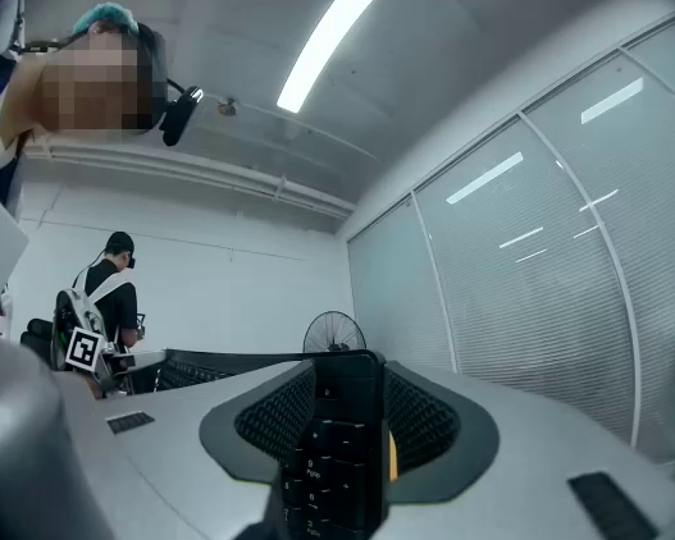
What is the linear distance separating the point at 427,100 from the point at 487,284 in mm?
1910

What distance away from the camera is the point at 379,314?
184.3 cm

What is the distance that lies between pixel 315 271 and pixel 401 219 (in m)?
1.170

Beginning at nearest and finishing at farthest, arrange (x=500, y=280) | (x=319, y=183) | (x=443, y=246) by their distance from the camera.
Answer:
(x=500, y=280), (x=443, y=246), (x=319, y=183)

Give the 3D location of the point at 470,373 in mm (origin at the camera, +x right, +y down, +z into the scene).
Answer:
(865, 693, 1023)

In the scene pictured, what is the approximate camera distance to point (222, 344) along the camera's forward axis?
5.127 ft

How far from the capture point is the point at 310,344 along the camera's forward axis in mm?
1730

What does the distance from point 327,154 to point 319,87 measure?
91.3 cm

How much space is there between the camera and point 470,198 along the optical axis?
3.780 feet

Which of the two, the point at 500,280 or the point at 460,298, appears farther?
the point at 460,298

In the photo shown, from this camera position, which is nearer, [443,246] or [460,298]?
[460,298]

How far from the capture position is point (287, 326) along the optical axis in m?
1.921

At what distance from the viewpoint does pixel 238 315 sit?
173.0 centimetres

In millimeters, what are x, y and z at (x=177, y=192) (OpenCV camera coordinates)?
(-1804, -844, 1749)

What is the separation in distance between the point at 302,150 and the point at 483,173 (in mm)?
2019

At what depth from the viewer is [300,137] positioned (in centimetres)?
220.7

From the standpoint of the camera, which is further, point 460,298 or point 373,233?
point 373,233

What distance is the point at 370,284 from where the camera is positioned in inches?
78.96

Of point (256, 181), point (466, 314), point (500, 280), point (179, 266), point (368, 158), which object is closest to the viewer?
point (500, 280)

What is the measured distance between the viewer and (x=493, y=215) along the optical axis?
100.6 cm

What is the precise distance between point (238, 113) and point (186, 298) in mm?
2081

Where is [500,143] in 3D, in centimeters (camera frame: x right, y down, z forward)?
(112.7, -88.8, 93.3)

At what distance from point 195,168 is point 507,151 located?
2556 mm
